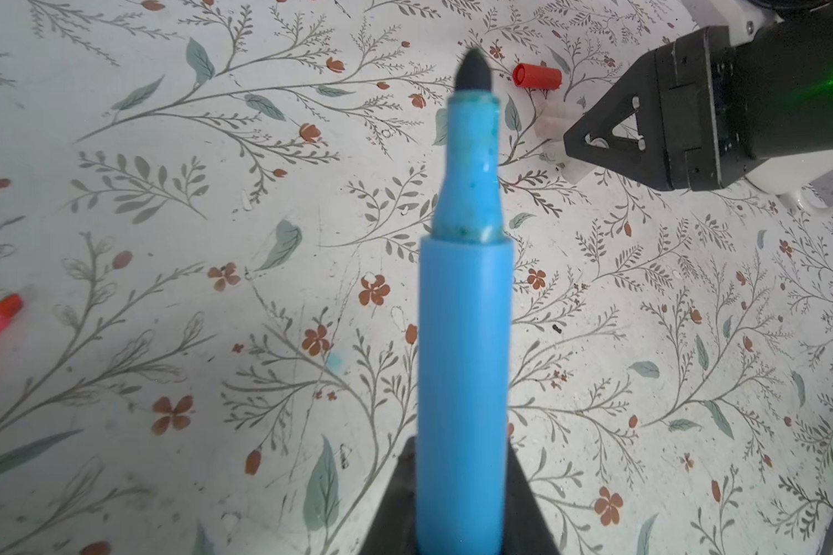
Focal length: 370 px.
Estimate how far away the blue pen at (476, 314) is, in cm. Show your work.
Physical size ~ 1.4 cm
Edges: (419, 313), (511, 315)
Size in pixels = sqrt((511 - 419)**2 + (315 - 313)**2) = 92 px
Depth = focal length * physical size / size in pixels = 370 * 1.4 / 92 = 5.6 cm
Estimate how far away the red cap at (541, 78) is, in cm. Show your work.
Physical size ~ 4.2 cm
Edges: (512, 74), (561, 81)
Size in pixels = sqrt((561 - 512)**2 + (81 - 74)**2) = 49 px
Depth = focal length * physical size / size in pixels = 370 * 4.2 / 49 = 31.7 cm
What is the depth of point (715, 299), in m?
0.304
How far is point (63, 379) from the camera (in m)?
0.139
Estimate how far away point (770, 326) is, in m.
0.320
